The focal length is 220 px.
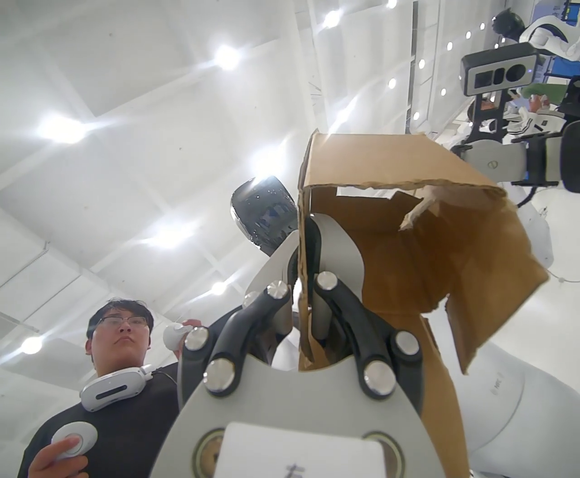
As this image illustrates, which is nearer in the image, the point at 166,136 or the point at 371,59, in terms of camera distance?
the point at 166,136

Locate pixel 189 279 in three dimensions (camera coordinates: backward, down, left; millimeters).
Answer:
(-4175, 1050, 2153)

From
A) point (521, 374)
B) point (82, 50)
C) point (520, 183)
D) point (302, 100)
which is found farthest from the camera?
point (302, 100)

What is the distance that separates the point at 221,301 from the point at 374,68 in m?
5.796

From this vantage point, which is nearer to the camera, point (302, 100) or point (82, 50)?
point (82, 50)

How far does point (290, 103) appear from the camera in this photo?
146.96 inches

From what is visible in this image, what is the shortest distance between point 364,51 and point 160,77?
3.724 metres

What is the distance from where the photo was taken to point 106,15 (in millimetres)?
2183

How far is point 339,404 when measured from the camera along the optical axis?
52 mm

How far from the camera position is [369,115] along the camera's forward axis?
4.947m

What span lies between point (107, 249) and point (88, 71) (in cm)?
255.8

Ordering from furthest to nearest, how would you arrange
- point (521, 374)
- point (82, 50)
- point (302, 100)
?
point (302, 100) > point (82, 50) > point (521, 374)

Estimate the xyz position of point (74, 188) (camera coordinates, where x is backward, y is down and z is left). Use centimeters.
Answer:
(-282.6, -53.6, 322.2)

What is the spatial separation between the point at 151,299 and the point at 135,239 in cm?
131.6

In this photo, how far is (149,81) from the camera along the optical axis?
2.671 m

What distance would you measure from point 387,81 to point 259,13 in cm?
313.1

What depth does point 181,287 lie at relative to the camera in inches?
164.17

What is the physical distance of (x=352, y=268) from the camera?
0.096m

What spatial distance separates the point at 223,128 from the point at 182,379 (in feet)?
12.704

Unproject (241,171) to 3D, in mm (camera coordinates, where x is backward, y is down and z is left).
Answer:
(-3801, -974, 995)

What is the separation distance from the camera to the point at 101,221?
3.153 m

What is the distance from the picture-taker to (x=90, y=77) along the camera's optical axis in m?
2.373

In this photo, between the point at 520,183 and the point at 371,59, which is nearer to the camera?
the point at 520,183
